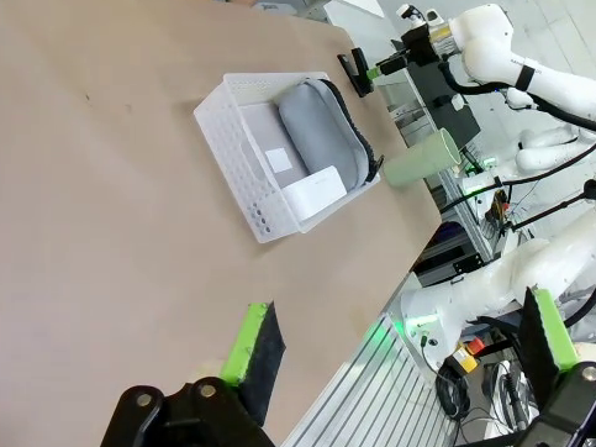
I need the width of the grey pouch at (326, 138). About 9.9 centimeters.
